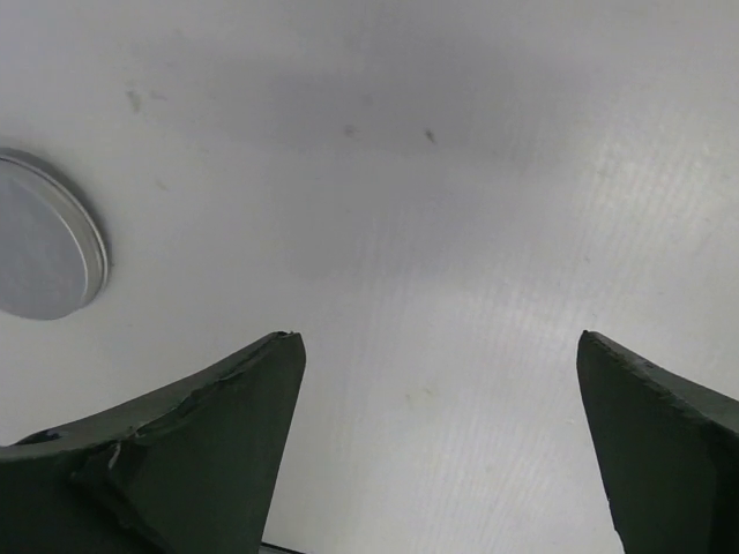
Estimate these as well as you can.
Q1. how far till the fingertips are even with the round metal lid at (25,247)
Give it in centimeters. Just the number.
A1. 9.6

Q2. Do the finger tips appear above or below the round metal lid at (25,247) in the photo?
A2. below

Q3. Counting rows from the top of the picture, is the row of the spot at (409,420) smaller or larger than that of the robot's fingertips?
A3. larger

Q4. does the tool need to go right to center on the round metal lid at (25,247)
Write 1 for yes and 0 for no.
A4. 0

